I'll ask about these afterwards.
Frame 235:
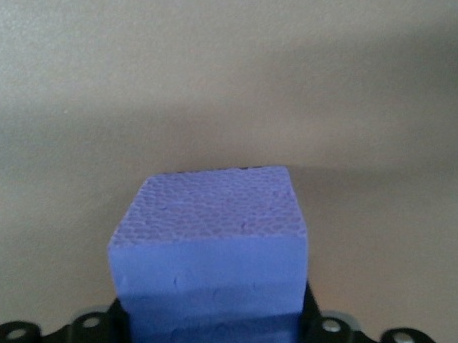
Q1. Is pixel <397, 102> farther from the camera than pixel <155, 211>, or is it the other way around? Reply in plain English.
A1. Out of pixel <397, 102> and pixel <155, 211>, the one further from the camera is pixel <397, 102>.

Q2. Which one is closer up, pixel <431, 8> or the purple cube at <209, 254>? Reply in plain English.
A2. Of pixel <431, 8> and the purple cube at <209, 254>, the one in front from the camera's view is the purple cube at <209, 254>.

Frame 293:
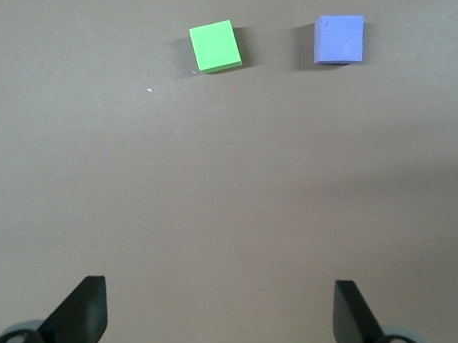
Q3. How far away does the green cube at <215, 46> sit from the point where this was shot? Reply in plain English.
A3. The distance between the lens and the green cube at <215, 46> is 0.537 m.

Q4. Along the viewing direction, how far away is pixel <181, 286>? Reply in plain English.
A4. From the lens, pixel <181, 286> is about 0.673 m away.

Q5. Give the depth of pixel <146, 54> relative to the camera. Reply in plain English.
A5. From the lens, pixel <146, 54> is about 0.605 m away.

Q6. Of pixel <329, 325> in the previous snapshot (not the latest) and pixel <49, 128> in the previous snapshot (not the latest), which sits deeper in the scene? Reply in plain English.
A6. Measured from the camera, the farther of pixel <329, 325> in the previous snapshot (not the latest) and pixel <49, 128> in the previous snapshot (not the latest) is pixel <49, 128> in the previous snapshot (not the latest).

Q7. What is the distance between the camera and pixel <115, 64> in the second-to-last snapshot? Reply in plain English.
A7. The estimated depth of pixel <115, 64> in the second-to-last snapshot from the camera is 0.149 m.

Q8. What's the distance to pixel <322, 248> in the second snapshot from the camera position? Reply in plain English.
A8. Seen from the camera, pixel <322, 248> in the second snapshot lies at a depth of 0.644 m.

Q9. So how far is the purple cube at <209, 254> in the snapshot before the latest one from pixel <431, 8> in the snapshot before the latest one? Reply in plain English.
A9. The segment joining the purple cube at <209, 254> in the snapshot before the latest one and pixel <431, 8> in the snapshot before the latest one has a length of 0.124 m.

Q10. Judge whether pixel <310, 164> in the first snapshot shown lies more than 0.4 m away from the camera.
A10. No.

